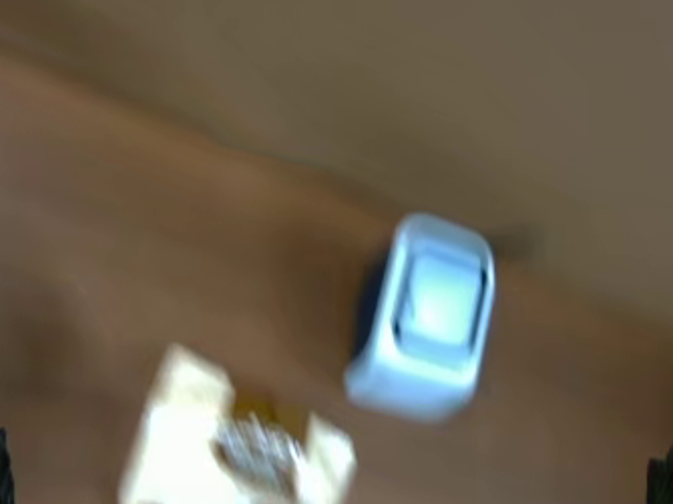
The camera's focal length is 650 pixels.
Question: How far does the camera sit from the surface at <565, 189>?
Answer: That's 54.2 cm.

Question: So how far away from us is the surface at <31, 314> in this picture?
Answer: It's roughly 42.7 cm from the lens.

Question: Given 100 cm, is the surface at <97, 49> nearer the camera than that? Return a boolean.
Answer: true

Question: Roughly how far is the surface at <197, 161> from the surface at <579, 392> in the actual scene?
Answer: Roughly 40.6 cm in a straight line.

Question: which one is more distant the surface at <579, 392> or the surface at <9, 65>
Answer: My answer is the surface at <579, 392>.

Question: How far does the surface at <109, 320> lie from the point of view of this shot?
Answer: 44.7 cm, roughly.

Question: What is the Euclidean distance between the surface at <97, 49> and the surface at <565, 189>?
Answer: The distance is about 38.6 cm.

